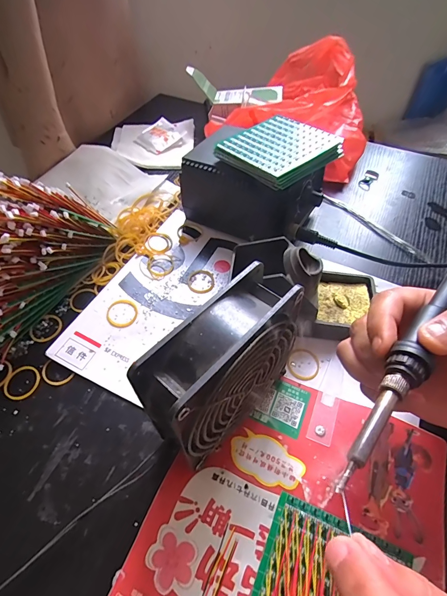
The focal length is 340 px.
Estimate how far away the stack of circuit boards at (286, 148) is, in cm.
35.8
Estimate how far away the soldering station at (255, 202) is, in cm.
40.3
